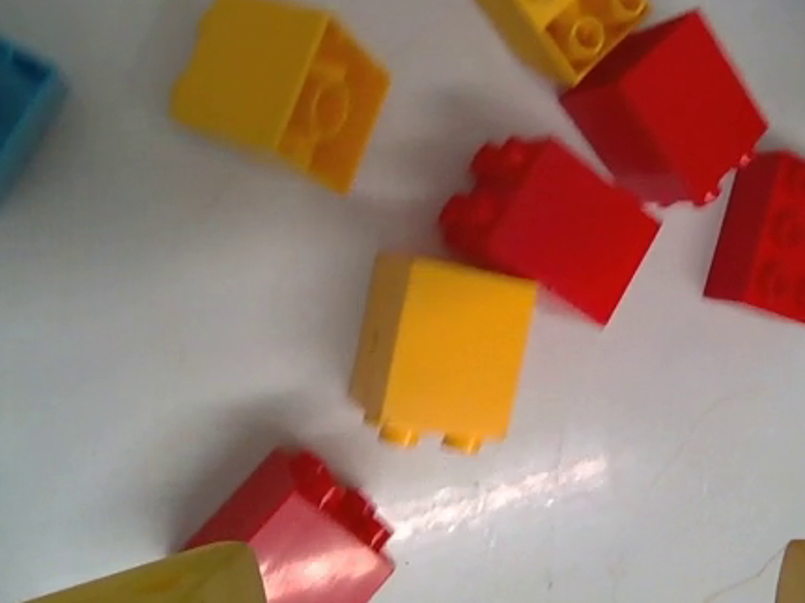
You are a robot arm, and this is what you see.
**Question:** If the tipped red lego near (292,562) is to end up where the yellow lego near (445,350) is now, must it go left or right in the camera view?
**Answer:** right

**Question:** Suppose something hits the yellow lego near (445,350) on the side next to the tipped red lego near (292,562). Does the yellow lego near (445,350) move left or right in the image?
**Answer:** right

**Question:** Ranking the objects by how close they appear to the image's bottom edge, closest first, does the yellow lego near (445,350) rank above the tipped red lego near (292,562)?
**Answer:** no

